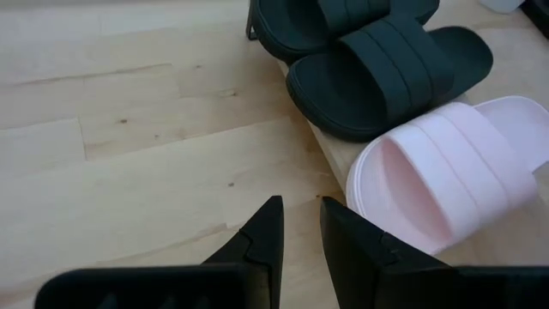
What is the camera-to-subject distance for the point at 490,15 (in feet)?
1.583

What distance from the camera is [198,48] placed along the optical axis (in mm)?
311

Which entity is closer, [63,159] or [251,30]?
[63,159]

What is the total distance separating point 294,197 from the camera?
0.874 feet

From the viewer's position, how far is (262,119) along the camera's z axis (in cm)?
29.3

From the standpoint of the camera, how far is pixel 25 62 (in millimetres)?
259

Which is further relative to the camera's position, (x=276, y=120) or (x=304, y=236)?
(x=276, y=120)

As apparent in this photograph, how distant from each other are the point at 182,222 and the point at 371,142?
171 mm

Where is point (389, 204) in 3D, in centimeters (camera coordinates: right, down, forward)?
(8.6, 3.6, 21.2)

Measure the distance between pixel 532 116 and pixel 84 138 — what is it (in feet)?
1.369

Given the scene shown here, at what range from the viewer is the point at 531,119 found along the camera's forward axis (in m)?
0.263

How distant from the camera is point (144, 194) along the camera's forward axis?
0.777ft

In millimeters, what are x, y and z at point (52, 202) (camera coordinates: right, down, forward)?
(-178, 36, 218)

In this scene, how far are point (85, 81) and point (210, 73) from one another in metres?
0.120

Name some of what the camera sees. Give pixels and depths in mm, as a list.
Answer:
- pink slide (446, 172): 196 mm
- black slides (386, 69): 223 mm

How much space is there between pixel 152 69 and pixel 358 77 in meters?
0.207

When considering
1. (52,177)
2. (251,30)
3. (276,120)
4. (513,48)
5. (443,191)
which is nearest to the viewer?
(443,191)

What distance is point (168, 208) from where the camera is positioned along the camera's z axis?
9.33 inches
